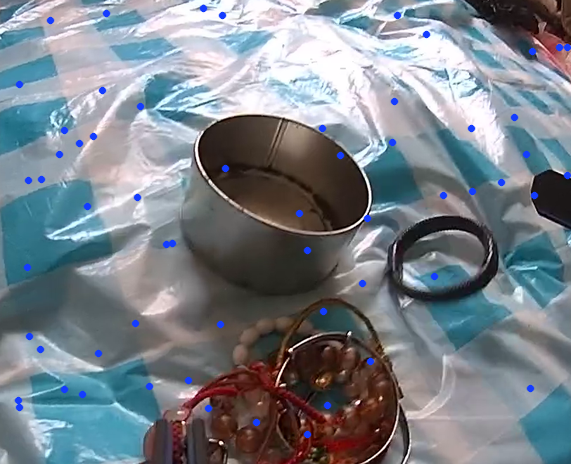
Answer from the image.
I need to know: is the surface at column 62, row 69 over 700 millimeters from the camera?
No
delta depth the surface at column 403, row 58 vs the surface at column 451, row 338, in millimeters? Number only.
275
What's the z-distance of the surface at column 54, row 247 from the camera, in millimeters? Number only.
190
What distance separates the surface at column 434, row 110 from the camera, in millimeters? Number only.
400
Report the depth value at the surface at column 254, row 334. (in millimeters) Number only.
203
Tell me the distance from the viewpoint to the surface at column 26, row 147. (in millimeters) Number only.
237
